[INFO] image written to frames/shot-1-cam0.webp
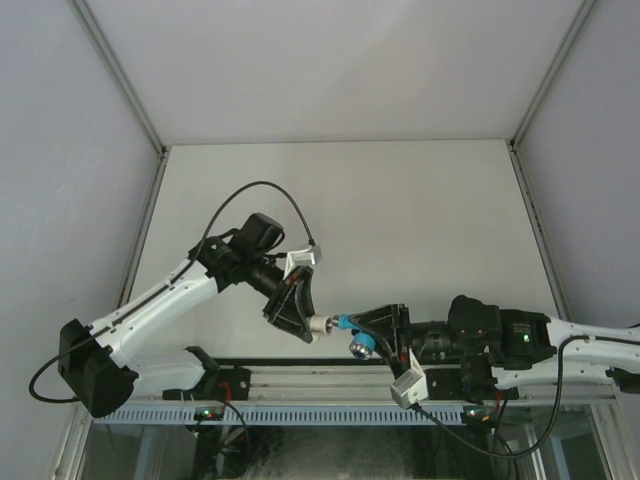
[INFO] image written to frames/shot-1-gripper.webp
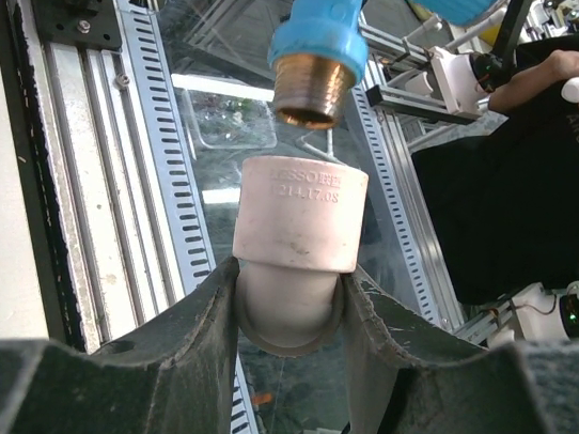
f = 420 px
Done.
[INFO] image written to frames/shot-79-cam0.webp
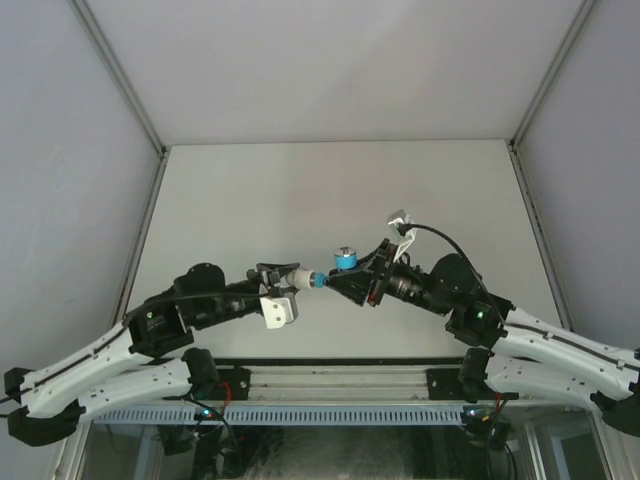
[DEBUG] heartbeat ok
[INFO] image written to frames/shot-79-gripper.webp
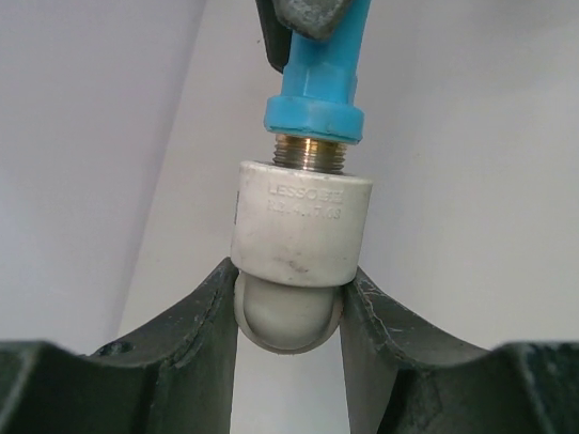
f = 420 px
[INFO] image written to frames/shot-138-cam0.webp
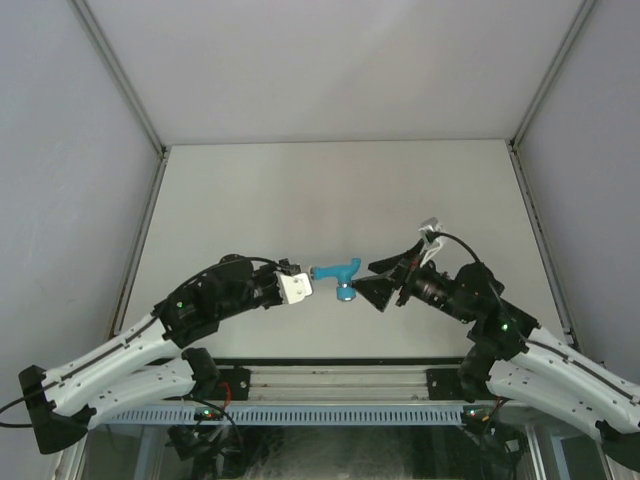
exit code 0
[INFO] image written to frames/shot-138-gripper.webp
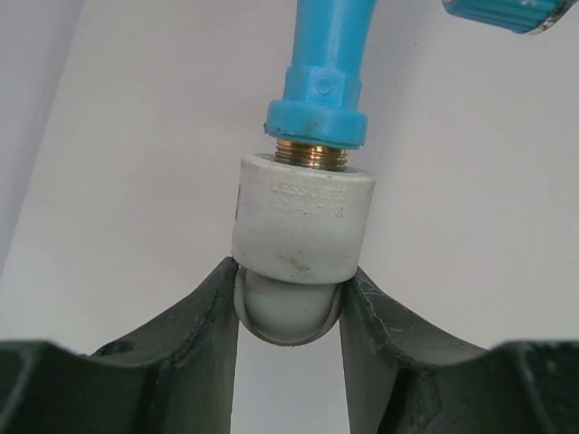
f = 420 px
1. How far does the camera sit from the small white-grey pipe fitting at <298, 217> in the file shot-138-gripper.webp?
4.0 inches.
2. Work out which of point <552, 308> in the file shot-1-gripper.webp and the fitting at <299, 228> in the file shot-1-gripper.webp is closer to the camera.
The nearer one is the fitting at <299, 228> in the file shot-1-gripper.webp.
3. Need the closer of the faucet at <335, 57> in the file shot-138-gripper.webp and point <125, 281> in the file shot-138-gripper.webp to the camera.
That would be the faucet at <335, 57> in the file shot-138-gripper.webp.
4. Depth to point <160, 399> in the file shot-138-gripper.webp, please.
Approximately 2.2 inches.
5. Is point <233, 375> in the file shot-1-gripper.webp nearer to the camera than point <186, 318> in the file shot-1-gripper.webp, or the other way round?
Going with point <186, 318> in the file shot-1-gripper.webp.
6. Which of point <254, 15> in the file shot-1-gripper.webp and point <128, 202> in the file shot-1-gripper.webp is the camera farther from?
Point <254, 15> in the file shot-1-gripper.webp sits farther back.
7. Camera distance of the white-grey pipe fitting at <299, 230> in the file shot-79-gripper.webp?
About 4.3 inches.
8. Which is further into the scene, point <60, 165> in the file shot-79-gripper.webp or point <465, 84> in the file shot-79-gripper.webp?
The farther one is point <60, 165> in the file shot-79-gripper.webp.
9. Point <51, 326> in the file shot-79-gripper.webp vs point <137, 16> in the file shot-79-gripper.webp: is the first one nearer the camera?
Yep
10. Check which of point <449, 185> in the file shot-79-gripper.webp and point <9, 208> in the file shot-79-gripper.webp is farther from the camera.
point <9, 208> in the file shot-79-gripper.webp
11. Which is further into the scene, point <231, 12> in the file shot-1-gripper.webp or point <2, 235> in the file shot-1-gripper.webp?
Point <231, 12> in the file shot-1-gripper.webp sits farther back.
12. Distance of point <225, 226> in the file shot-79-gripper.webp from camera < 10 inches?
Nope
